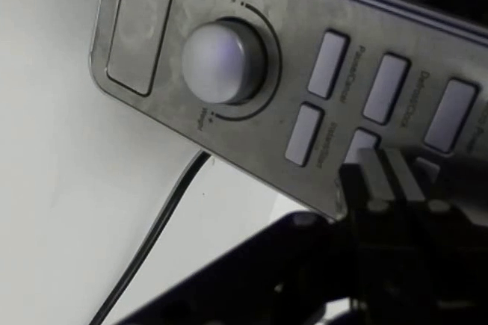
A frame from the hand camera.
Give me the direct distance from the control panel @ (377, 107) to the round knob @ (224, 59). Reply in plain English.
Around 56 mm.
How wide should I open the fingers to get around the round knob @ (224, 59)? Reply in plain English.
About 32 mm across.
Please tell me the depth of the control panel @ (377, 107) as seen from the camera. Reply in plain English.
The camera is 167 mm from the control panel @ (377, 107).
